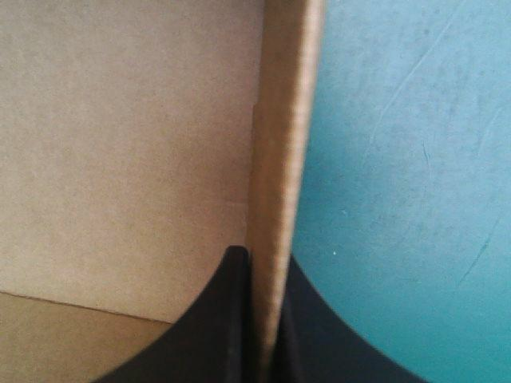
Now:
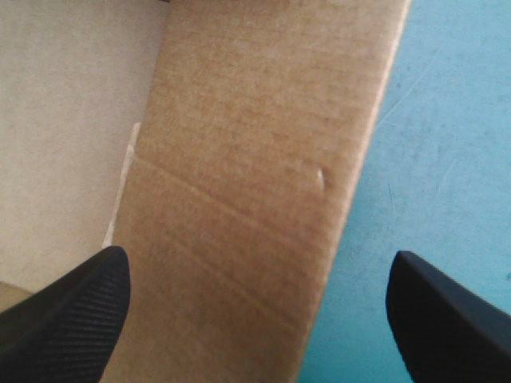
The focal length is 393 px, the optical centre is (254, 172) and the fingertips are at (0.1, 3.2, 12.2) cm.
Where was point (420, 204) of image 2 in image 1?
[461, 163]
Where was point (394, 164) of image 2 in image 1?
[427, 122]
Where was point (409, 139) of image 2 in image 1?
[443, 91]
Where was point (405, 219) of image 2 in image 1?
[444, 181]
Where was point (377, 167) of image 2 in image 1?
[408, 126]
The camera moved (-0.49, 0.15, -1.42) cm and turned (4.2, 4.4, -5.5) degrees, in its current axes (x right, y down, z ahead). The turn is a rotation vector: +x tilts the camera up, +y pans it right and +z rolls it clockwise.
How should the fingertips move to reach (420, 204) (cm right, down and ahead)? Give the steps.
Match in image 1: (461, 163)
Lens distortion: small
Corrected for the turn = (461, 163) rotated by (-4.2, -4.4, 5.5) degrees = (423, 209)
Disparity in y = 209 - 204 = 5 px, too small to triangulate
Estimated depth ~ 20.8 cm
Right of the camera = (x - centre x) * depth / focal length = (420 - 254) * 20.8 / 393 = 8.8 cm
Down from the camera = (y - centre y) * depth / focal length = (204 - 172) * 20.8 / 393 = 1.7 cm
From the fingertips = (right, down, depth) - fingertips = (8.8, 1.7, 20.8) - (0.1, 3.2, 12.2) = (8.7, -1.5, 8.6) cm
Between the fingers? no
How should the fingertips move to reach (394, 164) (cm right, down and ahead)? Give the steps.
Match in image 1: (427, 122)
Lens distortion: small
Corrected for the turn = (427, 122) rotated by (-4.2, -4.4, 5.5) degrees = (394, 167)
Disparity in y = 167 - 164 = 3 px, too small to triangulate
Estimated depth ~ 20.8 cm
Right of the camera = (x - centre x) * depth / focal length = (394 - 254) * 20.8 / 393 = 7.4 cm
Down from the camera = (y - centre y) * depth / focal length = (164 - 172) * 20.8 / 393 = -0.4 cm
From the fingertips = (right, down, depth) - fingertips = (7.4, -0.4, 20.8) - (0.1, 3.2, 12.2) = (7.3, -3.6, 8.6) cm
Between the fingers? no
